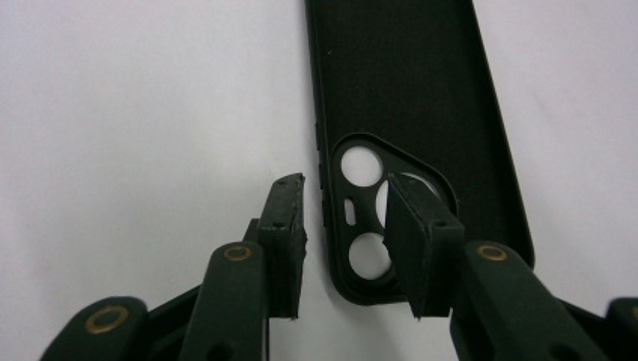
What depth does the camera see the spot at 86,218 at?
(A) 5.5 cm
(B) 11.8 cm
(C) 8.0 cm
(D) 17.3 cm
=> B
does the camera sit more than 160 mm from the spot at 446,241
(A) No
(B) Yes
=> A
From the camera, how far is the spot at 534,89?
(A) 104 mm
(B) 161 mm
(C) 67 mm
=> B
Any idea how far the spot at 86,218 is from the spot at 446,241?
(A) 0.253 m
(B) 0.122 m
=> B
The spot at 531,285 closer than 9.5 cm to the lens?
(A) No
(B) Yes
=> B
